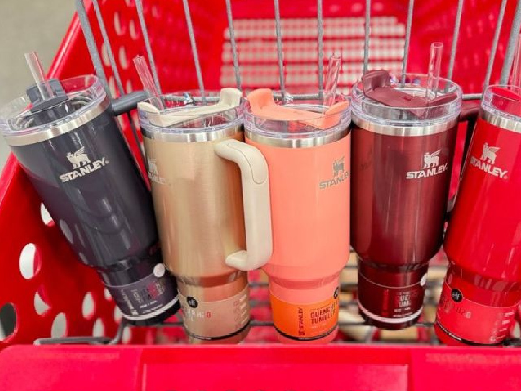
the black tumbler at (93, 189) width estimate:
93 millimetres
the black tumbler at (93, 189) len:
250 millimetres
the clear plastic lid at (417, 108) vs the peach tumbler at (304, 208) bigger:
The peach tumbler
